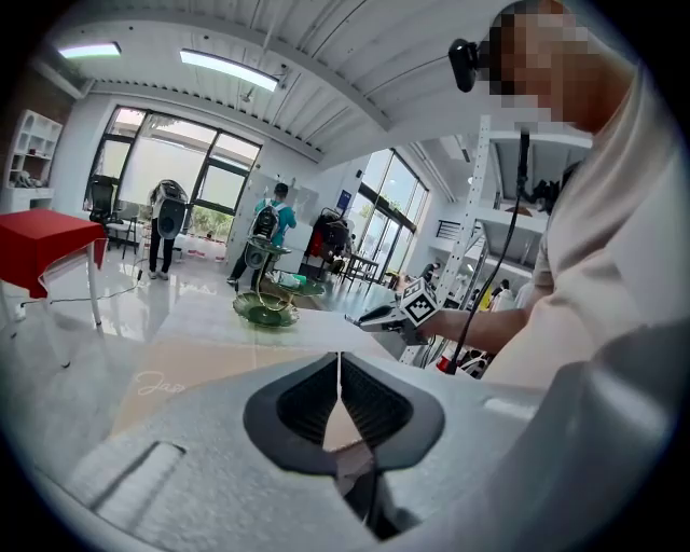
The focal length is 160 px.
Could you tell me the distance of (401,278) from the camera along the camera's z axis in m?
5.461

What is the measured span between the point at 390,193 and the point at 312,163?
9.008ft

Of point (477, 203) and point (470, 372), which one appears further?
point (470, 372)

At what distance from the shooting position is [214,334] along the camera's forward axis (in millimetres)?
379

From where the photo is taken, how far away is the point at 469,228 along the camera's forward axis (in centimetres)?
52.4

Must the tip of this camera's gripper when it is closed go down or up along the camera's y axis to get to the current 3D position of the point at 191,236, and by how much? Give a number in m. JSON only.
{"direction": "up", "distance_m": 0.739}

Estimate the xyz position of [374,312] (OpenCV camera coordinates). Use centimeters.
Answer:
(9.0, 10.6, 43.8)

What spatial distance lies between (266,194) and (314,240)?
1.305 m

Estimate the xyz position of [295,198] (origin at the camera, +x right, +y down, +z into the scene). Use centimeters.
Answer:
(-88.1, -144.1, 290.7)

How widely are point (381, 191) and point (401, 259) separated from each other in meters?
2.595

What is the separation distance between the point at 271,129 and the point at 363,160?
2.342 metres

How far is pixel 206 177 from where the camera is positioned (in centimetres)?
232.3

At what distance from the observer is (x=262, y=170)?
8.401ft

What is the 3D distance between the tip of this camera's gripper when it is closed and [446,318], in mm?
340

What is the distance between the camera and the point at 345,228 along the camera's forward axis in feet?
11.015

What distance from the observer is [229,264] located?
8.108 ft

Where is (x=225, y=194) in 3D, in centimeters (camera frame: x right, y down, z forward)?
(-229.9, -157.6, 265.0)

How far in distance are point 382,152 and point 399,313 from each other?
17.496ft

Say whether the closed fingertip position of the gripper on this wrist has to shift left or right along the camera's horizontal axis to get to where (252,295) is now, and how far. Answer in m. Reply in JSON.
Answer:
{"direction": "left", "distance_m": 0.367}

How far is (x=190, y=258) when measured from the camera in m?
2.311

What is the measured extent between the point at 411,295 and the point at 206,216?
376.2 cm

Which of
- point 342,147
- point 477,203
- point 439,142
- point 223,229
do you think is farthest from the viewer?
point 439,142

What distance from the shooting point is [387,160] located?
4.276 m

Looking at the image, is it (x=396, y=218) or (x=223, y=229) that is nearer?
(x=223, y=229)

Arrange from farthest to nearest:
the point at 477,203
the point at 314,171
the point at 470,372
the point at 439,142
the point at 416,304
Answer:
1. the point at 439,142
2. the point at 314,171
3. the point at 470,372
4. the point at 477,203
5. the point at 416,304

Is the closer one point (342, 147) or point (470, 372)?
point (470, 372)

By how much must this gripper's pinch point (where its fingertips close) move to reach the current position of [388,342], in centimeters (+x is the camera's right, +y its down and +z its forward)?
(59.8, 83.7, 187.5)
